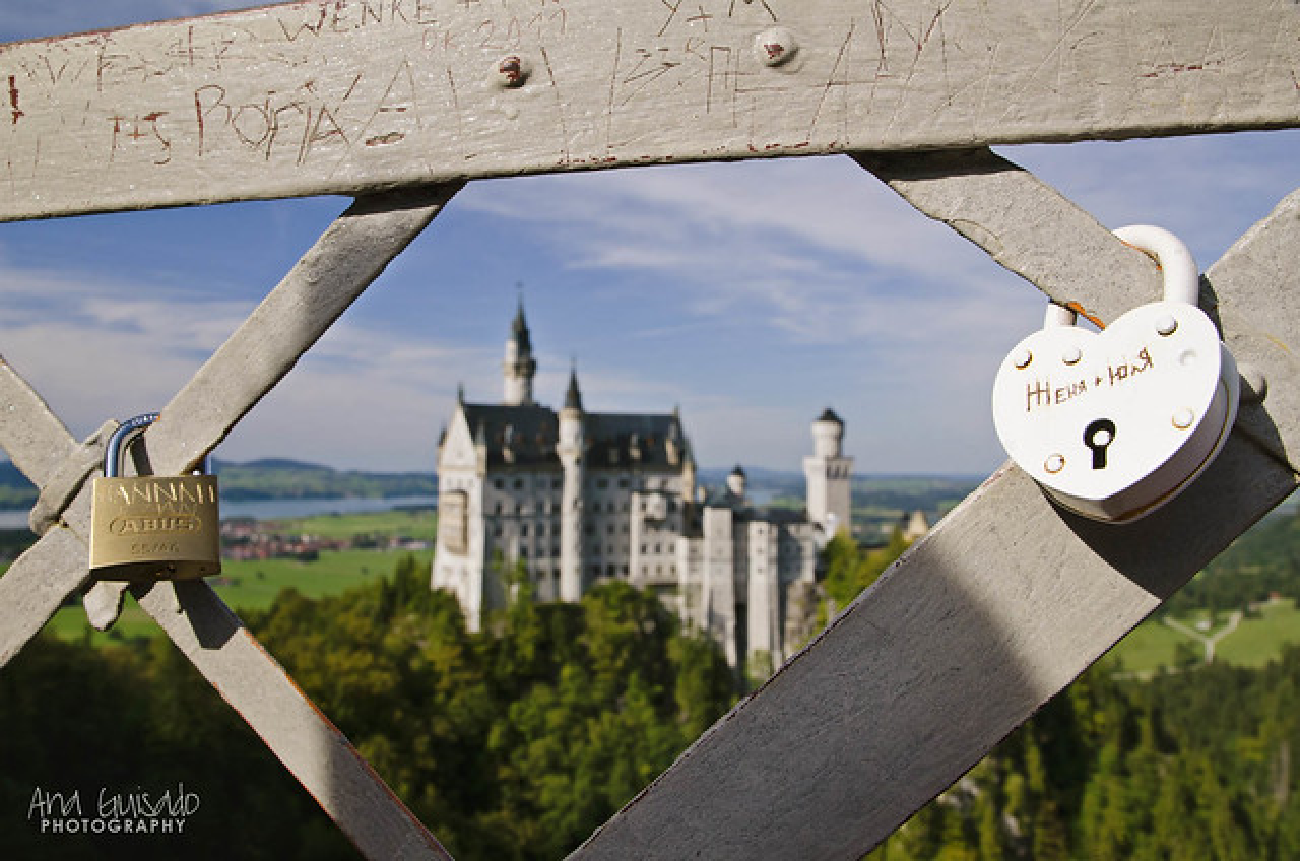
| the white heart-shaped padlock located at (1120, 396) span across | 0.076 m |
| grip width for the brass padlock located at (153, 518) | 0.045 m |
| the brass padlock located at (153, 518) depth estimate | 0.364 m |
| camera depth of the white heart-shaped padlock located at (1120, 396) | 0.352 m |
